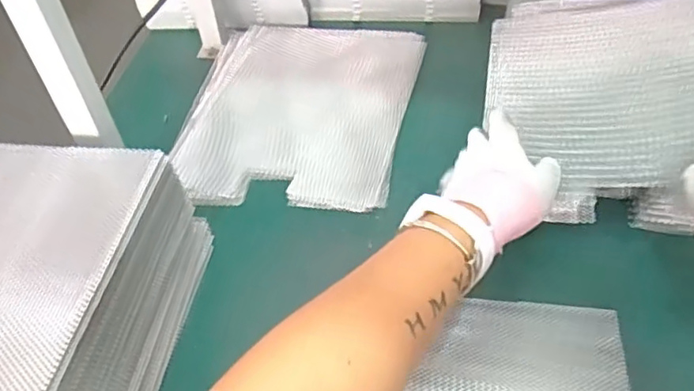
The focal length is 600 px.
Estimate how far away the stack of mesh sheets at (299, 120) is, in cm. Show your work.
Opposite edges: (189, 198), (423, 37)
Physical span ≈ 36.0 cm
Apparent span = √((423 - 189)² + (198 - 37)²) = 284 px
Depth = focal length · physical span / apparent span = 600 · 36.0 / 284 = 76.1 cm
